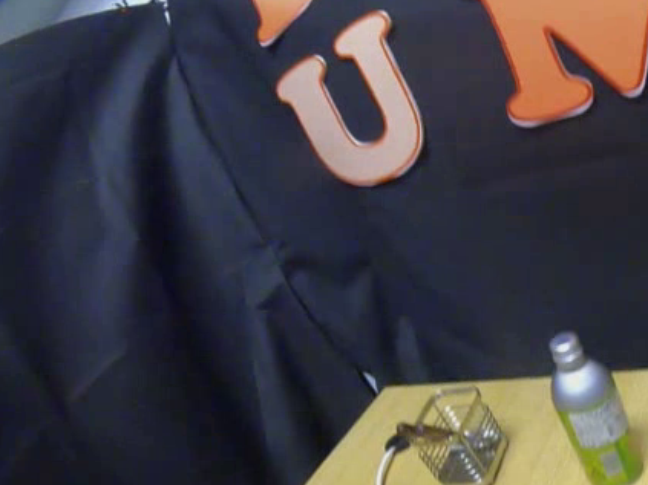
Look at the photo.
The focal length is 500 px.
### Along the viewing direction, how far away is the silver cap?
roughly 0.399 metres

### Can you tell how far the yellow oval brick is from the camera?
no yellow oval brick in view

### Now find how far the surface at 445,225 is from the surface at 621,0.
roughly 0.486 metres

